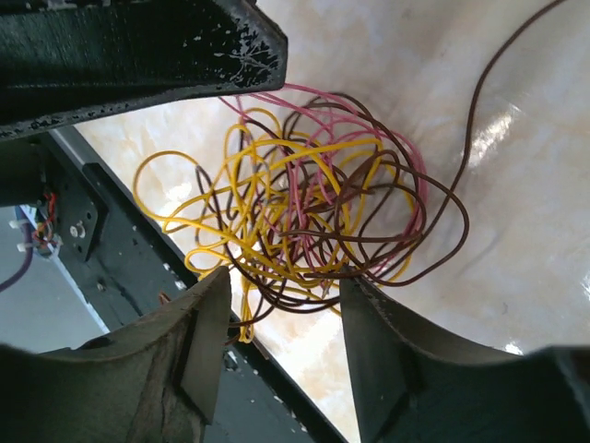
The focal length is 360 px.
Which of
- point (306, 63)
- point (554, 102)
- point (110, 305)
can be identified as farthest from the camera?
point (110, 305)

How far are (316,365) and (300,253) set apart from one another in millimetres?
76

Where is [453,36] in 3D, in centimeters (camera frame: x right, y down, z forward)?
(6.3, -7.5, 14.3)

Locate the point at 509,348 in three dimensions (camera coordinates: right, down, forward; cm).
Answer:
(9.2, 5.3, 15.4)

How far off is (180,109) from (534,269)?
0.216 m

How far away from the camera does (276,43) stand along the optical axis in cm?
8.9

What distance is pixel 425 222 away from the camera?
0.155 meters

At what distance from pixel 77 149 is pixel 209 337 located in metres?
0.288

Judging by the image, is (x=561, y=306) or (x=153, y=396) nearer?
(x=153, y=396)

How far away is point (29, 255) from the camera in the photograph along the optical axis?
1.306 feet

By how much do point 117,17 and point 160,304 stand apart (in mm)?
245

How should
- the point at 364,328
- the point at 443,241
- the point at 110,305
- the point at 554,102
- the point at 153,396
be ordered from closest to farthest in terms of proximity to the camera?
1. the point at 153,396
2. the point at 364,328
3. the point at 554,102
4. the point at 443,241
5. the point at 110,305

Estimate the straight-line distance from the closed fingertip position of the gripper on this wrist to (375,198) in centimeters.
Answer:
5.9

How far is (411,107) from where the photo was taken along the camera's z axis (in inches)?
6.19

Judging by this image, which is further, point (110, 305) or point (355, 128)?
point (110, 305)

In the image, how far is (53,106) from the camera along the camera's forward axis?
8.0cm

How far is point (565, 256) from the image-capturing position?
137 millimetres

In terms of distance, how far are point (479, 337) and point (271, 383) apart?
13.7cm

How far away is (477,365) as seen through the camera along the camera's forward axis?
0.135ft

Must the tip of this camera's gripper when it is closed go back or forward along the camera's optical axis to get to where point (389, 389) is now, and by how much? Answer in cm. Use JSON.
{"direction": "back", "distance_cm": 7.4}

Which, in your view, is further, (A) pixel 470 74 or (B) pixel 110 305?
(B) pixel 110 305

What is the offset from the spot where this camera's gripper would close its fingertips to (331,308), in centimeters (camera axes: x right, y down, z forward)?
(2.4, 2.6, 5.0)

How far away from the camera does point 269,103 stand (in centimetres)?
19.7

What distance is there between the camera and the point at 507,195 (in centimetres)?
14.4

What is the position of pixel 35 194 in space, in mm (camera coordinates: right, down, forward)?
(-235, -27, 324)

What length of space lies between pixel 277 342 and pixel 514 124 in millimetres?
174

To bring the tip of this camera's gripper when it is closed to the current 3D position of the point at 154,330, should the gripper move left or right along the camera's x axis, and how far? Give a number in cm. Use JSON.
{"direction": "left", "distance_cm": 2.8}
